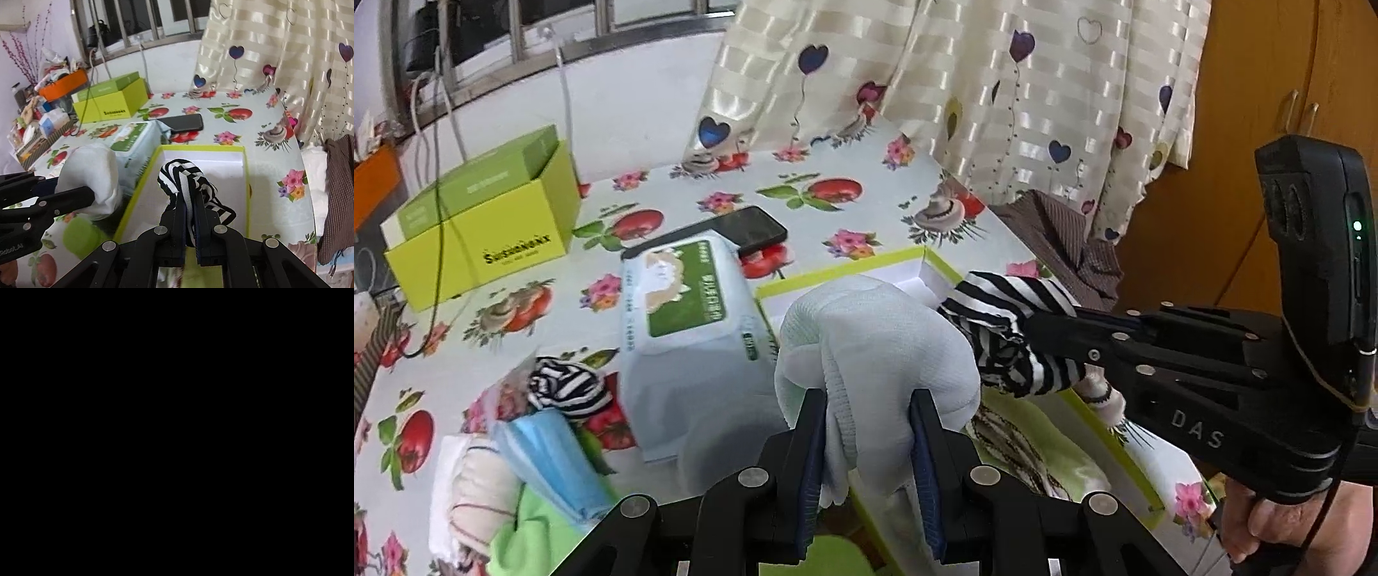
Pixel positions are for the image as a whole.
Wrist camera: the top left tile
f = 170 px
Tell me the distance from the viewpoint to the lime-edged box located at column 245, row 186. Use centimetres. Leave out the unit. 19.9
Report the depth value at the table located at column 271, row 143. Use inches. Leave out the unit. 11.3
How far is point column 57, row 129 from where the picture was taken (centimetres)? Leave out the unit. 58.6
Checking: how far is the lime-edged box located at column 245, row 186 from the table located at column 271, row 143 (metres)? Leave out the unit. 0.141
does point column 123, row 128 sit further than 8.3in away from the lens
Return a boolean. True
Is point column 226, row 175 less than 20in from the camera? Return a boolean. True
